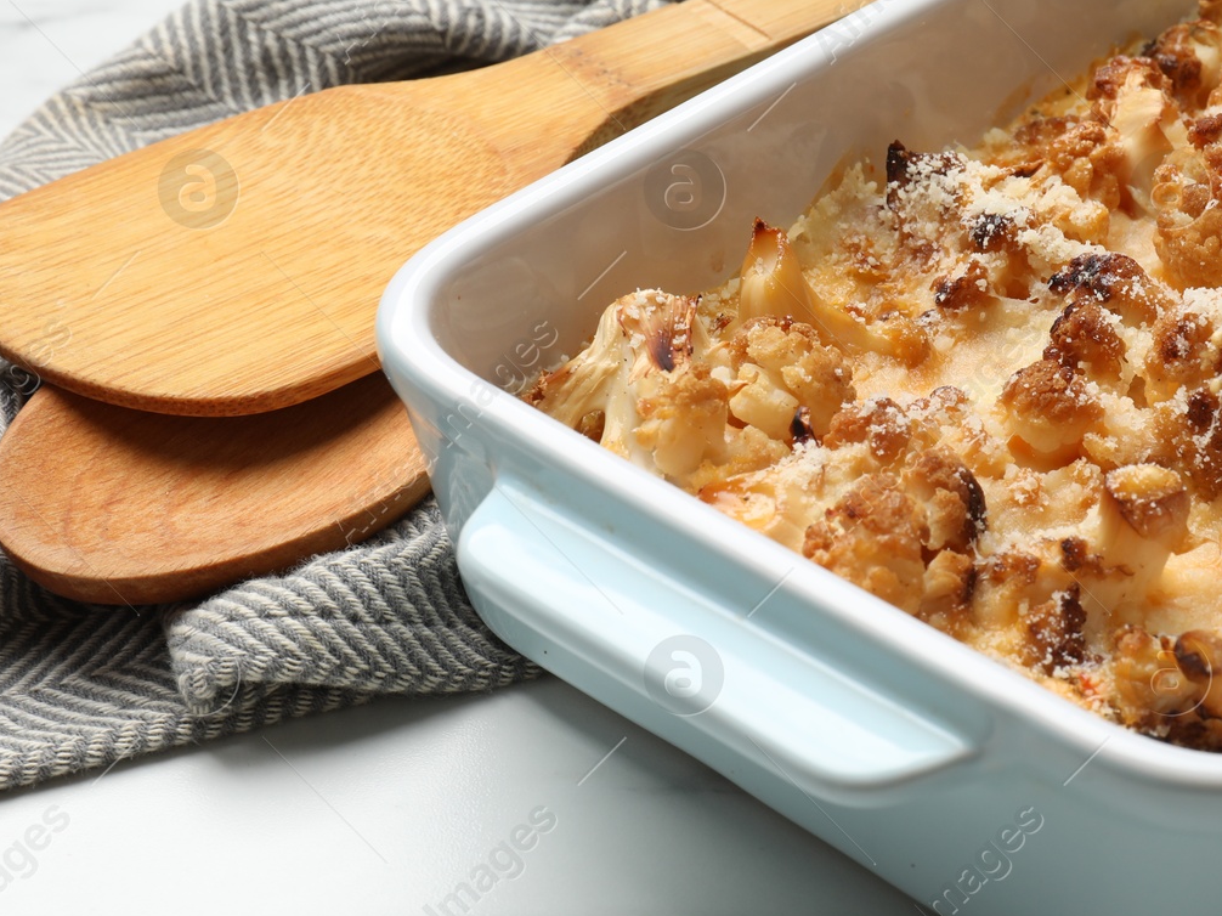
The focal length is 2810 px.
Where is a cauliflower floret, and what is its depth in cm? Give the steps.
Position in the image: (643, 386)
Edge pixels: (593, 341), (723, 458)
Size in the image = √((723 − 593)² + (458 − 341)²) = 175 px
Real size ≈ 3.0 cm
Distance = focal length × real size / size in the image = 2810 × 3.0 / 175 = 48.2 cm
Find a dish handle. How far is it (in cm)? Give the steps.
Position in the image: (685, 652)
Edge pixels: (460, 536), (931, 773)
Size in the image = √((931 − 460)² + (773 − 536)²) = 527 px
Real size ≈ 8.3 cm
Distance = focal length × real size / size in the image = 2810 × 8.3 / 527 = 44.3 cm
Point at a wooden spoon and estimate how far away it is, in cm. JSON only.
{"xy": [194, 491], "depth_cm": 54.6}
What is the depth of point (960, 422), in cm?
49.2
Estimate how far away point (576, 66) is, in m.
0.613
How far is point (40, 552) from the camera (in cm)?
52.7
